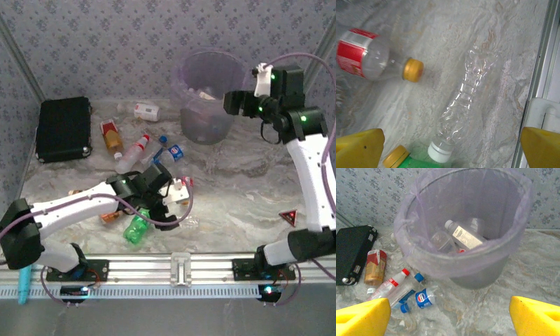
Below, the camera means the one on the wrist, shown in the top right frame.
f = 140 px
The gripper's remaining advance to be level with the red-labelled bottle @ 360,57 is 0.083 meters.
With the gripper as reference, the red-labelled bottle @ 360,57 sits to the left.
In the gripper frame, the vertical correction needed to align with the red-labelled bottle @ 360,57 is 0.032 meters up.
